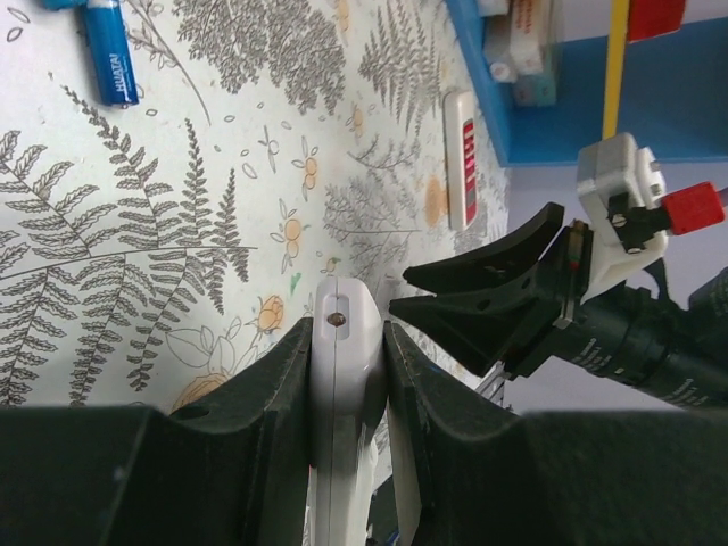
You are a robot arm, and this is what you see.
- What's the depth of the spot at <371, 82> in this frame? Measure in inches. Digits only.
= 11.3
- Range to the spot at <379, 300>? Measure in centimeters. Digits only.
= 32.3
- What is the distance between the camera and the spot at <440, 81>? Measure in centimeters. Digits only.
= 39.8
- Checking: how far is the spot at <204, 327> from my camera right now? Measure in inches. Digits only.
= 7.1
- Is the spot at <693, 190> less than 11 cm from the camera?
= No
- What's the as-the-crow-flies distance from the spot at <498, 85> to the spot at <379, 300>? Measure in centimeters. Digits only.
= 37.1
